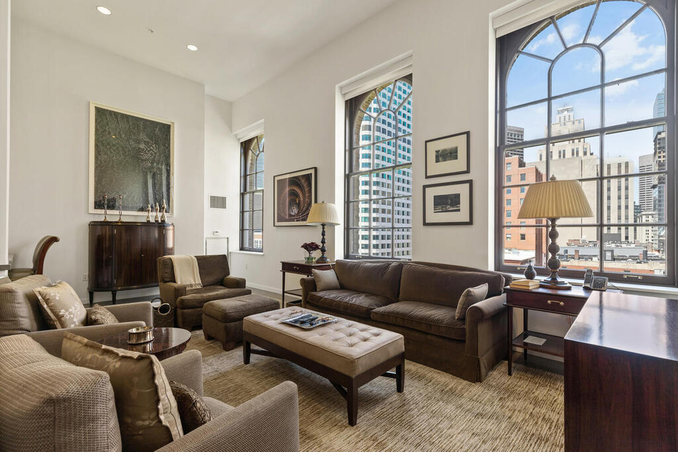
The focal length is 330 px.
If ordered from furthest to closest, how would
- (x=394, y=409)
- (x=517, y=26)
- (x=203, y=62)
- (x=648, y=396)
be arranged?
(x=203, y=62), (x=517, y=26), (x=394, y=409), (x=648, y=396)

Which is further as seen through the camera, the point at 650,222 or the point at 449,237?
the point at 449,237

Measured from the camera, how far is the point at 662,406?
31.4 inches

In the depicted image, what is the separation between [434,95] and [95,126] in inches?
190

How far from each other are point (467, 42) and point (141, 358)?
12.4 feet

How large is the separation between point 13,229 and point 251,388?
425 cm

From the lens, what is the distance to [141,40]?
473 cm

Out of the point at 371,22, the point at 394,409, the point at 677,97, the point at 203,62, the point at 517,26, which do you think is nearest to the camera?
the point at 394,409

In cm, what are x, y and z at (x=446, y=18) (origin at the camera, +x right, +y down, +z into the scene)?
(115, -221, 350)

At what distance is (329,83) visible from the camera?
4.78 m

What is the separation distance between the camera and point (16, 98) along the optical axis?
168 inches

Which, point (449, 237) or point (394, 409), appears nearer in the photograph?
point (394, 409)

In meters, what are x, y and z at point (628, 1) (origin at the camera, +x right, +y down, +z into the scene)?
(2.33, -1.81, 2.65)

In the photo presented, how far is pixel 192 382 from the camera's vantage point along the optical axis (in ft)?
4.60

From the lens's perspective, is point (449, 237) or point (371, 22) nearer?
point (449, 237)

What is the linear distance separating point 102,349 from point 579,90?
3.67m

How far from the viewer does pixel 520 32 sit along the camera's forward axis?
3.21m

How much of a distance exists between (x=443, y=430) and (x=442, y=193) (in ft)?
7.67

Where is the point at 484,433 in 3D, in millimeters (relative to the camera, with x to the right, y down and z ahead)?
(790, 1130, 1788)

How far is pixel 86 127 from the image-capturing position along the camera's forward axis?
15.9 feet

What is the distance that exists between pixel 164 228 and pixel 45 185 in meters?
1.56

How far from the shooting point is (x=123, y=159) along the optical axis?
512 cm

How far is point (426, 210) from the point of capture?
145 inches
